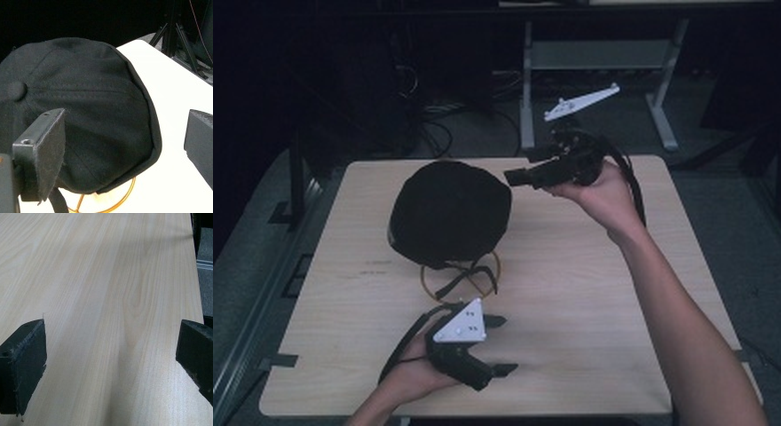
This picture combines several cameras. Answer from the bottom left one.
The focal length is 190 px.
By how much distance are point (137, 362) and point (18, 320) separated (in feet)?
0.416

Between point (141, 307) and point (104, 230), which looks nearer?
point (141, 307)

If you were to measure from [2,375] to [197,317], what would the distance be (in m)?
0.193

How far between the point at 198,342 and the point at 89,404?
3.94 inches

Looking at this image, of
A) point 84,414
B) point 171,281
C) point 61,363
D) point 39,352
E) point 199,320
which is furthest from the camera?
point 171,281

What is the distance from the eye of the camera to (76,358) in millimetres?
174

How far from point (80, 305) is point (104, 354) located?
6.5 centimetres

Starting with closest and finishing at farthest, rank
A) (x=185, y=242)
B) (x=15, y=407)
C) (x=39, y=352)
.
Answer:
(x=15, y=407) → (x=39, y=352) → (x=185, y=242)

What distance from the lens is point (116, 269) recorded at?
25.0 centimetres

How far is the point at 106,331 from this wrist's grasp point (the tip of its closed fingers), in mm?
78

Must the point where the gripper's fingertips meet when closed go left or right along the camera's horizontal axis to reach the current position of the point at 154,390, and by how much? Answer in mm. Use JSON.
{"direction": "right", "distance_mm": 36}

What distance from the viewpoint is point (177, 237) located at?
299mm

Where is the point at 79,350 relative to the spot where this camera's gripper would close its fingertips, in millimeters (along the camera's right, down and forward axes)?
(-28, 22, 64)

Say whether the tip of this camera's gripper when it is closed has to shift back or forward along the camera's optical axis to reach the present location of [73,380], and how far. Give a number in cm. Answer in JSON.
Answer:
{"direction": "forward", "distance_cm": 4.8}

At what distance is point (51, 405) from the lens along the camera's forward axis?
0.488 ft

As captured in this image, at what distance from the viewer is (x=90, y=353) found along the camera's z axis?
177 millimetres

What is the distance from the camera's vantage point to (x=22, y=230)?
308 millimetres

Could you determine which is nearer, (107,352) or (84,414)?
(84,414)

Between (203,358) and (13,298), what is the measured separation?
202 mm

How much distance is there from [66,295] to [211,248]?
1558mm

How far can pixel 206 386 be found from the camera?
84 millimetres

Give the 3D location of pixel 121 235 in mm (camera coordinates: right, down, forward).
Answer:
(24, -130, 300)

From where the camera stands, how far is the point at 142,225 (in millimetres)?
319

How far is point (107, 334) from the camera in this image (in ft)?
0.624

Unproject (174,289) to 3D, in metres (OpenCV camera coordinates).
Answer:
(0.079, -0.035, 0.230)

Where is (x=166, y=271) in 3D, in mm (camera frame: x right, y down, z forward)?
(76, -62, 251)
